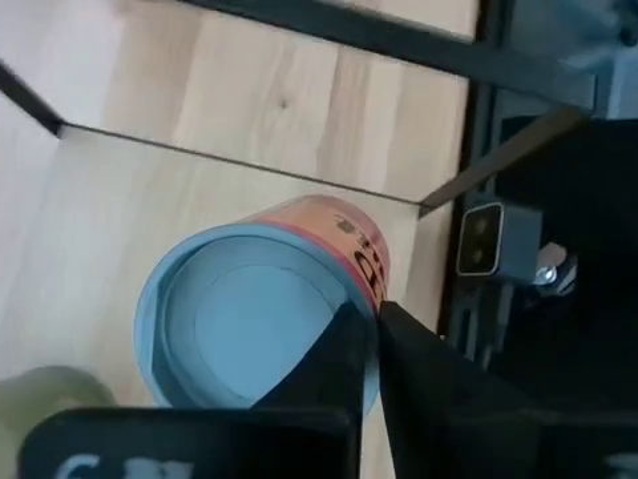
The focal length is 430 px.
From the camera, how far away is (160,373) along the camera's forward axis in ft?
0.378

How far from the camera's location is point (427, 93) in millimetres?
304

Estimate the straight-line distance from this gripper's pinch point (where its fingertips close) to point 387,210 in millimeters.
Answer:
137

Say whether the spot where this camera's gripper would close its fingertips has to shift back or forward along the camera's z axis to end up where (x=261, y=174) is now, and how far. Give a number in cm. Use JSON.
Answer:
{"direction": "forward", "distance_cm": 12.5}

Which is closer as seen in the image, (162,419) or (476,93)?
(162,419)

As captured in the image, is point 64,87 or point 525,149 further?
point 64,87

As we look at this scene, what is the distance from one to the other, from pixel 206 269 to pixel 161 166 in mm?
132

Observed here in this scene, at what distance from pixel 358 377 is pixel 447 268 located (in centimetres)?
23.9

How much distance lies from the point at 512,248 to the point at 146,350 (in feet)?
0.643

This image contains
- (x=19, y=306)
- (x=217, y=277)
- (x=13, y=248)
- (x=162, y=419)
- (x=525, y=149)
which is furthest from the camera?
(x=13, y=248)

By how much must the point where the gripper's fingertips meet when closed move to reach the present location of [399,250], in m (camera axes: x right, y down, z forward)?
(0.032, -0.014, 0.127)

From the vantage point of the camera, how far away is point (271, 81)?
290 mm

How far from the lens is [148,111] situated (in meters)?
0.277

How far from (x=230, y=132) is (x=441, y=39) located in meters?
0.196

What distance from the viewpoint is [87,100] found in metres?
0.273

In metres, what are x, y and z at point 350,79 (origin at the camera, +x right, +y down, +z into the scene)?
(0.022, -0.110, 0.297)

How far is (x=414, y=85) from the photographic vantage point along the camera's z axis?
0.994ft

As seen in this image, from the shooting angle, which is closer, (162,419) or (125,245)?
(162,419)

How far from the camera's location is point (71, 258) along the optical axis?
0.217 meters

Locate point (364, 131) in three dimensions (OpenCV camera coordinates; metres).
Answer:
(0.031, -0.074, 0.293)

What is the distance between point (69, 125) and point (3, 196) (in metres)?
0.075

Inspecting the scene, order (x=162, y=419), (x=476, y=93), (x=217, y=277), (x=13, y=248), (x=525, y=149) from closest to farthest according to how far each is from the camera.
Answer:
(x=162, y=419) < (x=217, y=277) < (x=525, y=149) < (x=13, y=248) < (x=476, y=93)

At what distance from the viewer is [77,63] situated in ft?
0.906

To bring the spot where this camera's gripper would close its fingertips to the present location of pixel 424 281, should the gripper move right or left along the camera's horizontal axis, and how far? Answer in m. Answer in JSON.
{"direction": "right", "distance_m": 0.059}

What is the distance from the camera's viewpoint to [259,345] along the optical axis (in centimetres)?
11.9

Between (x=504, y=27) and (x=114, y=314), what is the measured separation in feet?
1.065

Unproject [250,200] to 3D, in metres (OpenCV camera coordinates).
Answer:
(-0.036, -0.021, 0.231)
